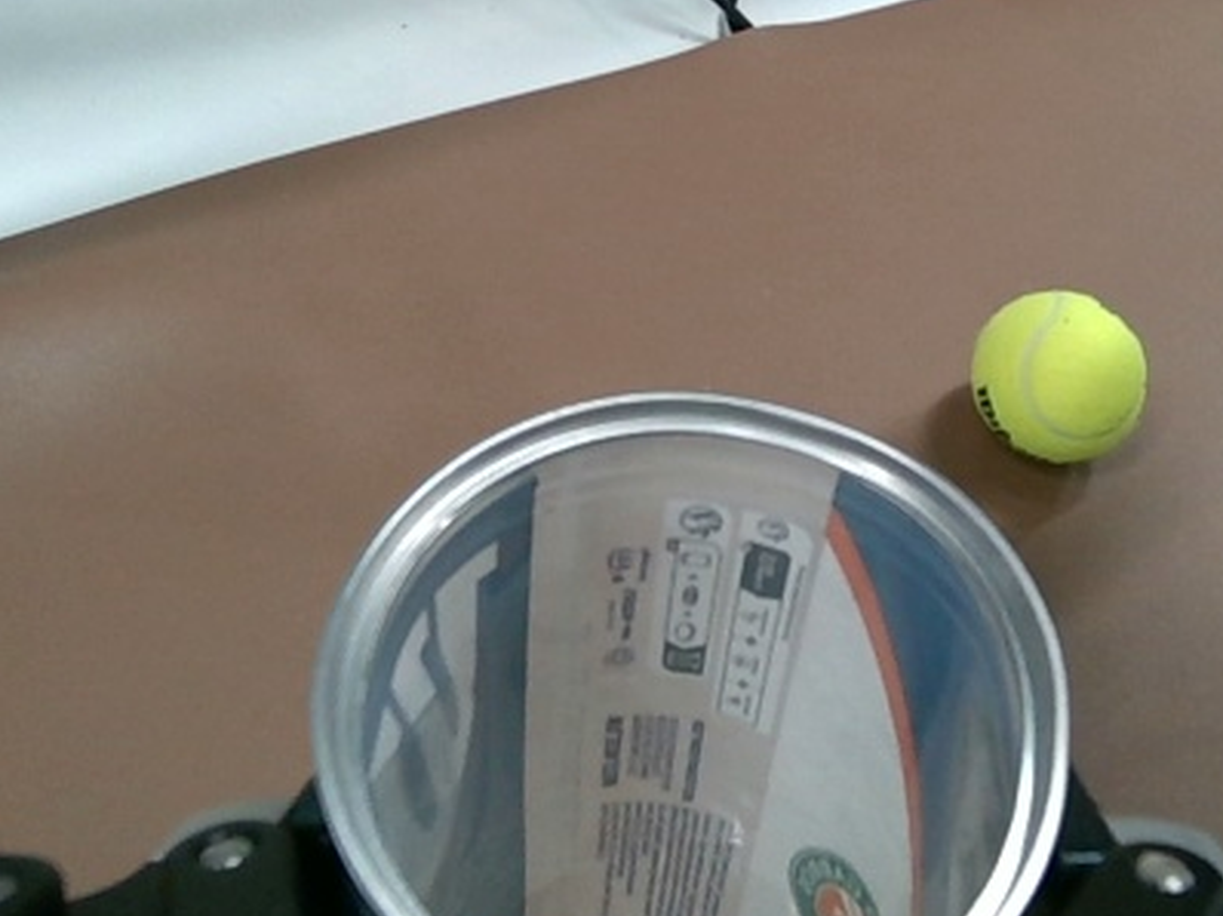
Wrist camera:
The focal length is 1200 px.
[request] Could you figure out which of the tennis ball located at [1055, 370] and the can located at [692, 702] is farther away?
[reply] the tennis ball
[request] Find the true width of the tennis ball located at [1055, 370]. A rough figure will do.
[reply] 6 cm
